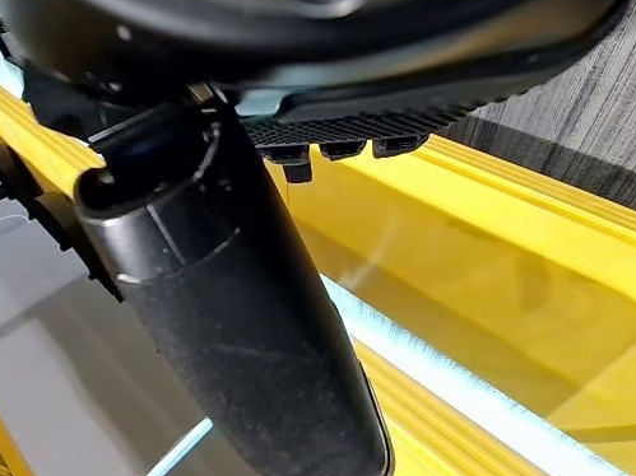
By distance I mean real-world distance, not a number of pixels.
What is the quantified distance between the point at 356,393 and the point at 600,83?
27.60 inches

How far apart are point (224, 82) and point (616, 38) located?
0.70 metres

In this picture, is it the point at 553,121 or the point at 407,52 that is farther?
the point at 553,121

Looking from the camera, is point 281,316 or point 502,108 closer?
point 281,316

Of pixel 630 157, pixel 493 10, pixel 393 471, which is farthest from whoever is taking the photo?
pixel 630 157

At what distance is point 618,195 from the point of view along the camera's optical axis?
2.189 ft

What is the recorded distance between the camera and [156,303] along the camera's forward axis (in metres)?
0.06

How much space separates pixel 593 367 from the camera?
64.9 cm

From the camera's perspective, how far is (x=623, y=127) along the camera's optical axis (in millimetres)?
606

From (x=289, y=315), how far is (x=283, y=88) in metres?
0.04

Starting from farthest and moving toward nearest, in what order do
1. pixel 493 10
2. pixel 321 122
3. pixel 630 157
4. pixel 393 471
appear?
pixel 630 157 → pixel 393 471 → pixel 321 122 → pixel 493 10

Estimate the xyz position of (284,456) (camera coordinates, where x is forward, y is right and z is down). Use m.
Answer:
(0.080, -0.007, 0.046)

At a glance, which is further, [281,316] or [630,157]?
[630,157]

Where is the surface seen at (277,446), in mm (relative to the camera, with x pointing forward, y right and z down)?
(78, -9, 43)

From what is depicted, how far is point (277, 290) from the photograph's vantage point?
65 mm

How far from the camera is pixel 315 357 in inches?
2.82

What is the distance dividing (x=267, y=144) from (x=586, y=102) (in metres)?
0.69

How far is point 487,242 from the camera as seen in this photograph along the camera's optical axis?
64.2cm

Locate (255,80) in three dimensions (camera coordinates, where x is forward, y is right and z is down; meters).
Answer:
(0.053, -0.009, -0.021)

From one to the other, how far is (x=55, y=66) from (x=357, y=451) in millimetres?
89

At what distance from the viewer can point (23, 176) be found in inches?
30.99

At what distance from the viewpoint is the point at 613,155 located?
0.64 m

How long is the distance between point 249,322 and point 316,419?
0.092 ft
